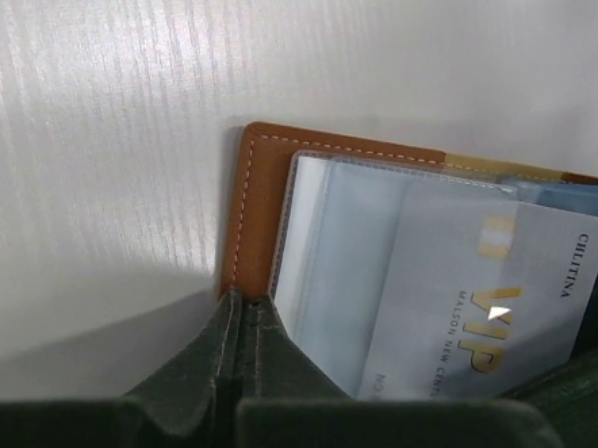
Cutting the print down the middle and keeping only the left piece, would you still have most of the whitish credit card at (x=491, y=278)?
No
If this shot were displayed unmirrored, unlike a selfie preview, is the brown leather wallet on the left or right of the whitish credit card at (x=491, y=278)?
Left
